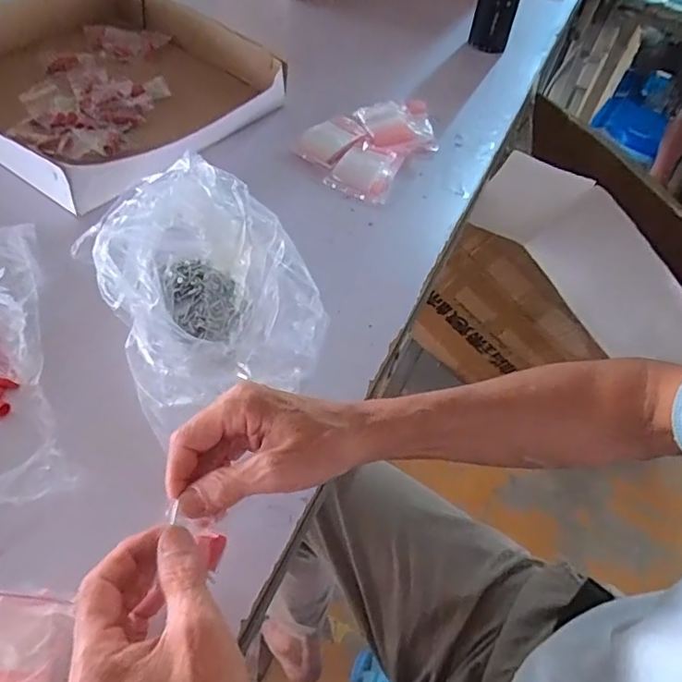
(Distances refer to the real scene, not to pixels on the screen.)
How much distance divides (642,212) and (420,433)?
1.075 m

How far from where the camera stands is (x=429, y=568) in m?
0.517

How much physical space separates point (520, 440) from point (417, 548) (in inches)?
7.84

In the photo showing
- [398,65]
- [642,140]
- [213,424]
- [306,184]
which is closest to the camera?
[213,424]

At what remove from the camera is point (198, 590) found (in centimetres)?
28.0

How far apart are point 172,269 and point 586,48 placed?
1.522 metres

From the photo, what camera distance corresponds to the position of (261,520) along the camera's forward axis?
39.9cm

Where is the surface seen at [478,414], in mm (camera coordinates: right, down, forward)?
(94, 50, 373)

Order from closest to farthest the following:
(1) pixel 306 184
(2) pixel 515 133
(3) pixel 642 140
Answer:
(1) pixel 306 184 < (2) pixel 515 133 < (3) pixel 642 140

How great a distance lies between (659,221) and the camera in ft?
3.940

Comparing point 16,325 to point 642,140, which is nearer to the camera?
point 16,325

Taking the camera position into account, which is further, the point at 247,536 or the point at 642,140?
the point at 642,140

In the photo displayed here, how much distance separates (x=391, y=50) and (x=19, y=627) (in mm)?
1145

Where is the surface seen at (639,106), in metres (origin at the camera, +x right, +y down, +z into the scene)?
(1.211, -0.952, 2.217)

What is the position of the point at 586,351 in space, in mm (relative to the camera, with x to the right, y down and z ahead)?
(474, 21, 1054)

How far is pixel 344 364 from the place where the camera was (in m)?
0.779

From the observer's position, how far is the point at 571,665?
1.200 feet

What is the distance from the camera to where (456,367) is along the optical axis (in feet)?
4.318

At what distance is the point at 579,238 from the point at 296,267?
1.995ft

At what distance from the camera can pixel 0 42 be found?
0.839 metres

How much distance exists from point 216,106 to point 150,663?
753mm

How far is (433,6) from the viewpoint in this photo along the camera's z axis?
1.088m
